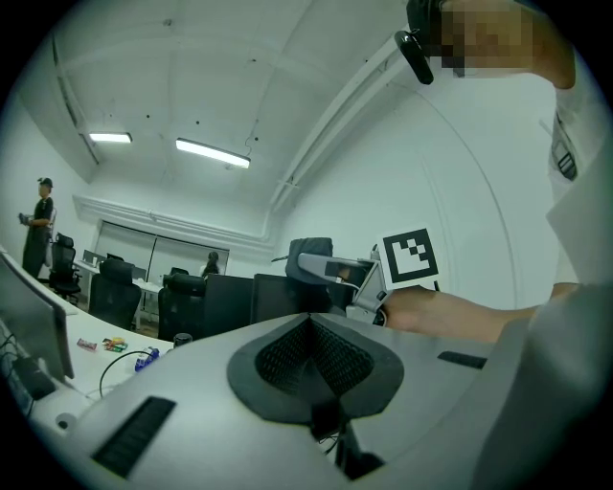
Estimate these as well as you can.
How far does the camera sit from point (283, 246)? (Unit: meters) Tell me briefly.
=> 3.08m, roughly.
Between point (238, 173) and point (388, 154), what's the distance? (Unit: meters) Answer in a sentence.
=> It comes to 2.87m.
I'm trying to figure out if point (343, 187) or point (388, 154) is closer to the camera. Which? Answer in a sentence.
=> It's point (388, 154).
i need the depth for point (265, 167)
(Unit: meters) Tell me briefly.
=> Somewhere near 2.66m.
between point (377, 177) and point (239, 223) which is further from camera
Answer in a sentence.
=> That would be point (239, 223).
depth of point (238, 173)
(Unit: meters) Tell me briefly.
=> About 2.76m.
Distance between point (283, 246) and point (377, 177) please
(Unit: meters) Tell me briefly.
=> Close to 2.34m.
